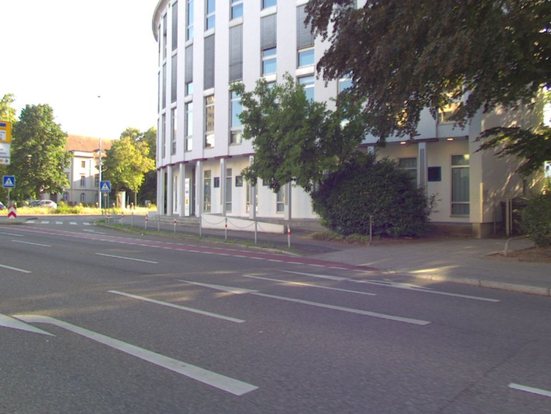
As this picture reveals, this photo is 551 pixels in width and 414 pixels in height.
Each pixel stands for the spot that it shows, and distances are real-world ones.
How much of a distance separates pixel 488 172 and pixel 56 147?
68824 mm

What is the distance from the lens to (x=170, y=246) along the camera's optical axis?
16.7 metres

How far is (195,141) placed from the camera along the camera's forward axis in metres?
30.9

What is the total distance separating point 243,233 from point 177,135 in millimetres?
16828

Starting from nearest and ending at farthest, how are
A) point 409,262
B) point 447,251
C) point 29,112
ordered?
point 409,262 < point 447,251 < point 29,112

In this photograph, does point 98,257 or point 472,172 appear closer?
point 98,257

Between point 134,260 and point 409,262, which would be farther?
point 409,262

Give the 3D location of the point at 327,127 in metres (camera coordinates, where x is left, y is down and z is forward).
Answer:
(-1.92, -2.89, 18.72)

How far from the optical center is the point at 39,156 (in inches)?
2765

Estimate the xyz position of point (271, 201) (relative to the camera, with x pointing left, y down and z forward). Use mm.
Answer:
(251, -308, 28500)

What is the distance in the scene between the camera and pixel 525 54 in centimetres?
1006

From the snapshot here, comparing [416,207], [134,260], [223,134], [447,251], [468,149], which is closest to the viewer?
[134,260]

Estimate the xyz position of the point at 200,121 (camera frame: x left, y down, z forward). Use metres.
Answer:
(4.68, -5.19, 30.51)

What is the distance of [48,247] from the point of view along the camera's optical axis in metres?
14.8

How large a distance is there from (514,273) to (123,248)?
10.9m

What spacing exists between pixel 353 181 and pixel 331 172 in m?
2.34

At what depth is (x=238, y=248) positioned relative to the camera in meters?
17.2

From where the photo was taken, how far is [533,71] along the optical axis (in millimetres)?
11226

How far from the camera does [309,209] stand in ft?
88.5

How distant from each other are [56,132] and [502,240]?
234 feet

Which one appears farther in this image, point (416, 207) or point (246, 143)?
point (246, 143)

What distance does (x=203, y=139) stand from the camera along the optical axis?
30.4 meters

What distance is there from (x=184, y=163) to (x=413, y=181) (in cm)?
1773
